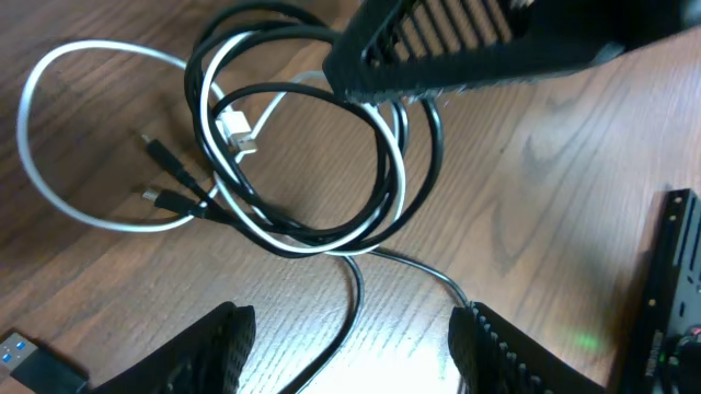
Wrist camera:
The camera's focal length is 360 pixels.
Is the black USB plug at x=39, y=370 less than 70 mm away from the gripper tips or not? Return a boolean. false
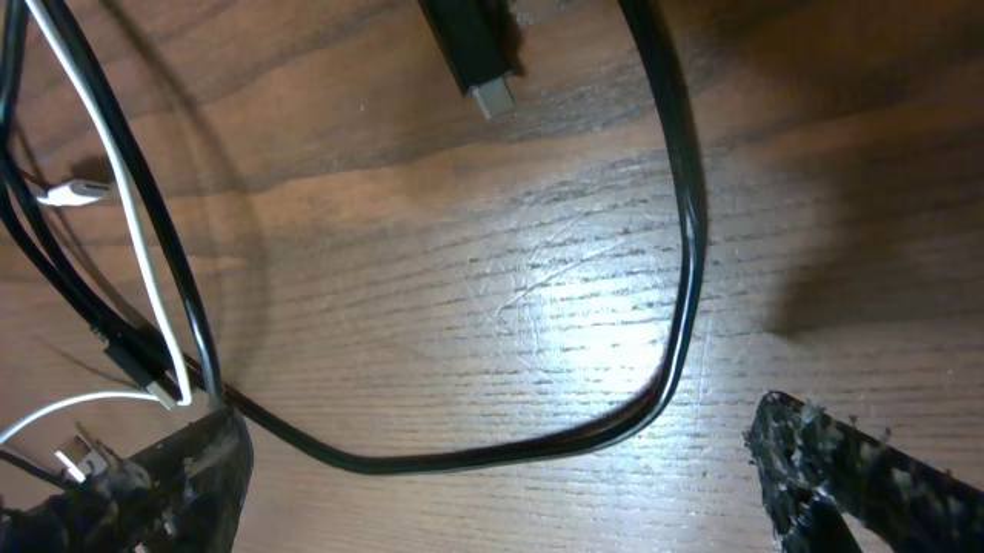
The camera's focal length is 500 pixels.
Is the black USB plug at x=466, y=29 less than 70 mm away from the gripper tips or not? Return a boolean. false
